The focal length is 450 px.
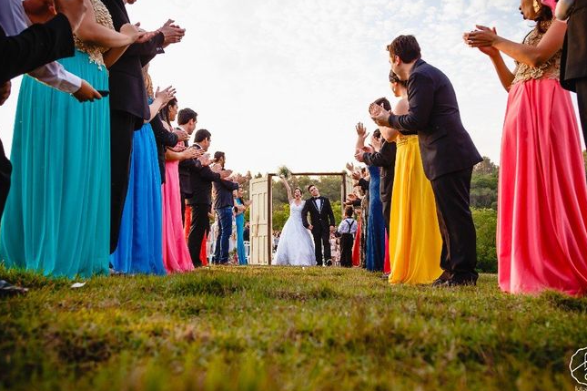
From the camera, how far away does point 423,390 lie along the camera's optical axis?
127cm

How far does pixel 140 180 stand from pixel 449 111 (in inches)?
140

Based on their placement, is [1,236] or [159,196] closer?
[1,236]

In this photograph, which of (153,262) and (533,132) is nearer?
(533,132)

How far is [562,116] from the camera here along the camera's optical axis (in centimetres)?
353

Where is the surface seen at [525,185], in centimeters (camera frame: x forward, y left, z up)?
(364, -190, 8)

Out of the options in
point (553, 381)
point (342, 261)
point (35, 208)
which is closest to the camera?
point (553, 381)

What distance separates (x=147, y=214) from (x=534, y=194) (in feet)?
13.3

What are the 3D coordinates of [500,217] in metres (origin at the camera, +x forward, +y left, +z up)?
(3.91, -1.83, -0.19)

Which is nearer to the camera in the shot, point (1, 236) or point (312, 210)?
point (1, 236)

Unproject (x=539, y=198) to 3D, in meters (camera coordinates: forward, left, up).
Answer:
(3.53, -1.96, -0.02)

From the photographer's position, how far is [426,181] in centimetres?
524

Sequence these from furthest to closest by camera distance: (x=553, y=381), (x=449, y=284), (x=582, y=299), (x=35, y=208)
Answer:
(x=449, y=284), (x=35, y=208), (x=582, y=299), (x=553, y=381)

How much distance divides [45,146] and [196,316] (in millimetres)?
2171

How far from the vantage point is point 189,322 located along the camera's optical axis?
2.08 metres

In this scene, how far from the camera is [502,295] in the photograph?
10.8ft

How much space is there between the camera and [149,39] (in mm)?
4437

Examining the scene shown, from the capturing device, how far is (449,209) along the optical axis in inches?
174

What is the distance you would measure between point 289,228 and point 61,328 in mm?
13324

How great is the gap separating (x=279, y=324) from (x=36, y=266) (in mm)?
2310

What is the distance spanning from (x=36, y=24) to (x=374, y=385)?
7.87ft

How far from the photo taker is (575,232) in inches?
134

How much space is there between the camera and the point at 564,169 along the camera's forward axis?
3.46 meters
